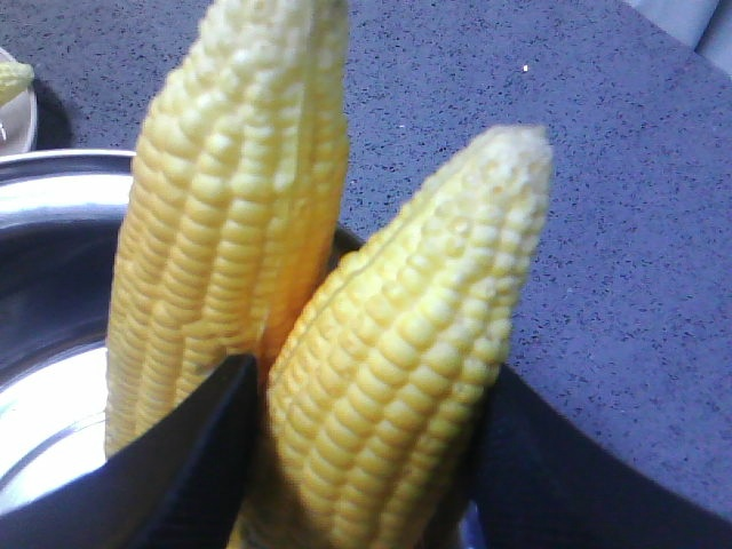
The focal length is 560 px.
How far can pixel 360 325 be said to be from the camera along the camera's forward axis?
95 millimetres

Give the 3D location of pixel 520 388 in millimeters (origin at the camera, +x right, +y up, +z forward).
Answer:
(28, -24, 104)

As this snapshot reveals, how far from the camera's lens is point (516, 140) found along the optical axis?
0.094m

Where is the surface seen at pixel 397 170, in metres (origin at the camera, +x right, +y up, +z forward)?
(0.018, 0.053, 0.348)

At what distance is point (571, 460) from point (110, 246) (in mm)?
154

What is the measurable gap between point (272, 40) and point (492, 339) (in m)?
0.059

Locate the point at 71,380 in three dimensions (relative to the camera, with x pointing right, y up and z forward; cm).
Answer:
(-10.6, -4.4, 20.5)

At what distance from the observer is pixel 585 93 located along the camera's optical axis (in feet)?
1.257

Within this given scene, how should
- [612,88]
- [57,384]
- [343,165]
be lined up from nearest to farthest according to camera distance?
1. [343,165]
2. [57,384]
3. [612,88]

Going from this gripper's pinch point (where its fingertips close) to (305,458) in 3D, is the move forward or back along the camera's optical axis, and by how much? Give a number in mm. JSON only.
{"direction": "back", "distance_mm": 18}

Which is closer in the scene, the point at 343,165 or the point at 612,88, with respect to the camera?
the point at 343,165

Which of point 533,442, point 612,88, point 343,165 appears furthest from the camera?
point 612,88

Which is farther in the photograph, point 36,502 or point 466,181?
point 466,181

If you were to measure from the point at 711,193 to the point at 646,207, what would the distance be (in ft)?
0.142

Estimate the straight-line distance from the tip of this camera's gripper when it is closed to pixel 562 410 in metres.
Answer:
0.190

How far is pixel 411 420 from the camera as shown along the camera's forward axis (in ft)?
0.312

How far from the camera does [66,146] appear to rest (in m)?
0.343

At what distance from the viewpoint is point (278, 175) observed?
0.310 ft

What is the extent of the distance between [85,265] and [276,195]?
11.9 centimetres

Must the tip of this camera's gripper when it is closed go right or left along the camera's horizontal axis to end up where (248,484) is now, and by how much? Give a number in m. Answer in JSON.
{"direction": "left", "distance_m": 0.023}

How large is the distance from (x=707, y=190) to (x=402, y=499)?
32.5 cm

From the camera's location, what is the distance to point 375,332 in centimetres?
9.4

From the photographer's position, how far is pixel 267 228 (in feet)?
0.323

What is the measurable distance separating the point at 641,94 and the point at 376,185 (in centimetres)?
19.4

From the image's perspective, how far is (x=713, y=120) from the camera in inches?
14.70

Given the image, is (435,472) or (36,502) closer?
(36,502)

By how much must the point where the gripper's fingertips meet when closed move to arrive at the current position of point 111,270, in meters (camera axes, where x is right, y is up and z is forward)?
(-0.085, 0.025, 0.068)
